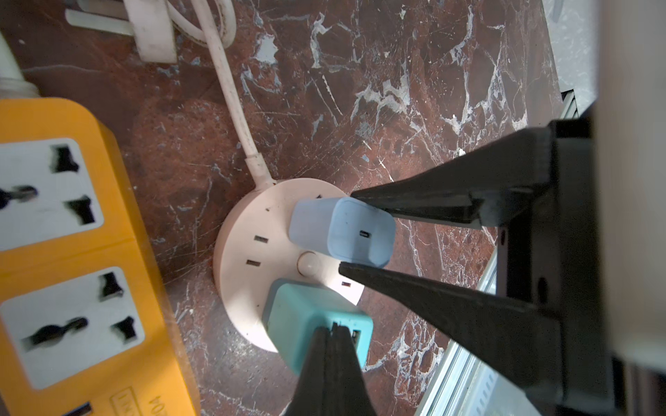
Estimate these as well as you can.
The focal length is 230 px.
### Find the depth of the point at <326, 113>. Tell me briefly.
The camera is 18.6 cm from the point at <326, 113>.

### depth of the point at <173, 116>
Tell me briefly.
The point at <173, 116> sits about 13.2 cm away.

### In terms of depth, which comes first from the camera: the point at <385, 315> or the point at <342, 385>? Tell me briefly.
It's the point at <342, 385>.

